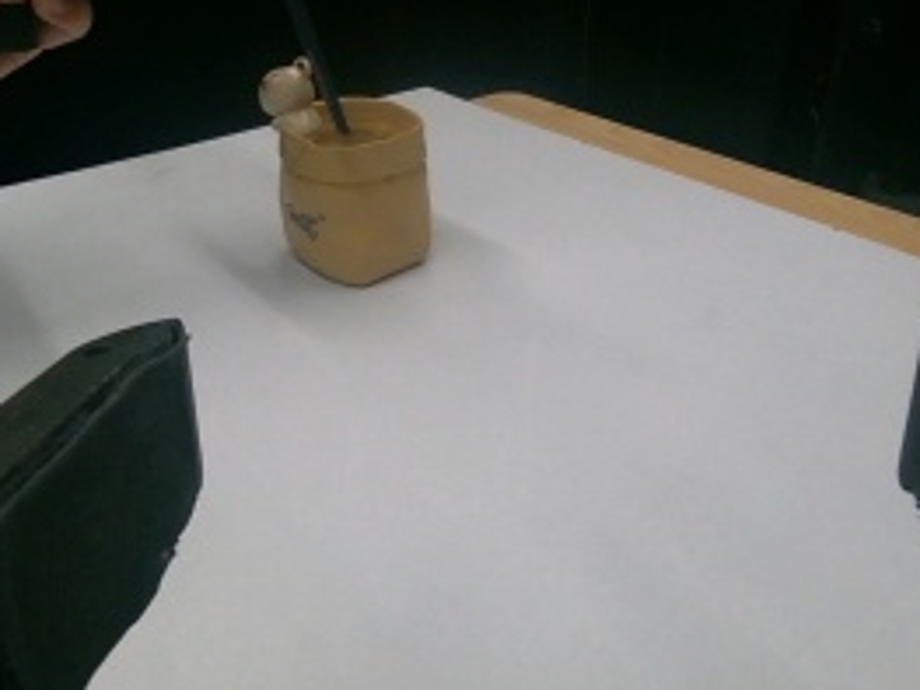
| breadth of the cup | 75 mm |
